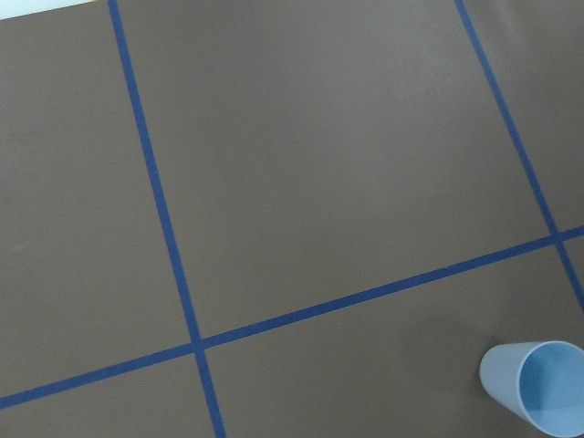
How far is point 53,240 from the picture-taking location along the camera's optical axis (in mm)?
416

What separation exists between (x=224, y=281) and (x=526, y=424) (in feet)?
1.035

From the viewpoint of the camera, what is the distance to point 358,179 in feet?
1.400

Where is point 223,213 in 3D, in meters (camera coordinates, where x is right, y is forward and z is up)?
(-0.068, 0.421, 0.008)

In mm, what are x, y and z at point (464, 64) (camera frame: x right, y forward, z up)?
(181, 444, 164)

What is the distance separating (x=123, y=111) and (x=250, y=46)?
148 mm

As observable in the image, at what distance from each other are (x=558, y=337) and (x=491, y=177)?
0.167 m

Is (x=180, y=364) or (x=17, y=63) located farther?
(x=17, y=63)

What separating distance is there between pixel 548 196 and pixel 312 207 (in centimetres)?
23.8

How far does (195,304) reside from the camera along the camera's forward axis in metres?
0.409

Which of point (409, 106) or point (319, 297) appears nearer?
point (319, 297)

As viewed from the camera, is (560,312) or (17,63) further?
(17,63)

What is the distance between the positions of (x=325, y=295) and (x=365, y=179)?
0.402ft

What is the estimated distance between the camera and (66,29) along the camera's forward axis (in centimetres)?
44.6

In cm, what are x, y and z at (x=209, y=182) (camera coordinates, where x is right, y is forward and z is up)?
(-8.3, 42.5, 3.8)

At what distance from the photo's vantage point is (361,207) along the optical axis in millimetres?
423

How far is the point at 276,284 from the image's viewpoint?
412 mm

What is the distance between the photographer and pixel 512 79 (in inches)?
17.41

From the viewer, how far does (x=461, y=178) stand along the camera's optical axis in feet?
1.403

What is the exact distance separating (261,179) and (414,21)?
23.6 centimetres

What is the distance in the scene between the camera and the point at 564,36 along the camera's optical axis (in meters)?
0.449
